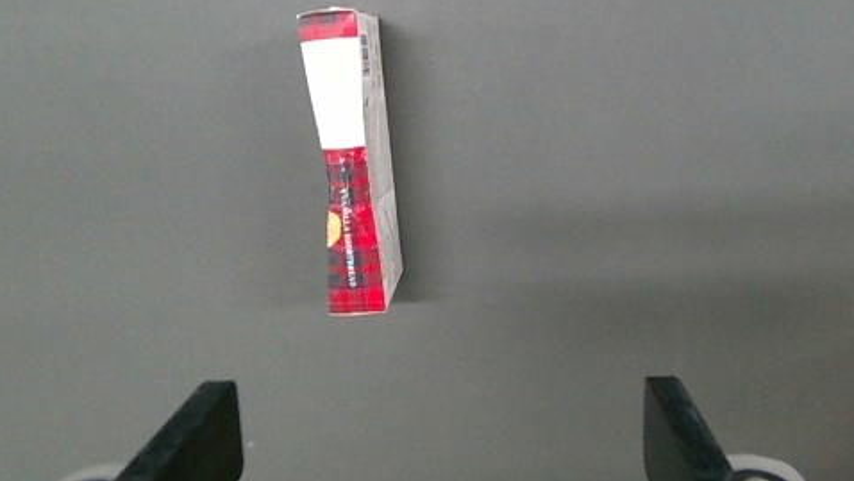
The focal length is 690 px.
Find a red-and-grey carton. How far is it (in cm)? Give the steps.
Pixel: (349, 163)
Edge pixels: (336, 7), (367, 313)
Size in pixels = √((367 - 336)² + (313 - 7)²) = 308 px
True size ≈ 21.4 cm
Distance = focal length × true size / size in pixels = 690 × 21.4 / 308 = 47.9 cm
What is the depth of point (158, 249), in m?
0.548
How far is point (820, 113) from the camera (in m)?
0.528
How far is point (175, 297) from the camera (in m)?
0.556
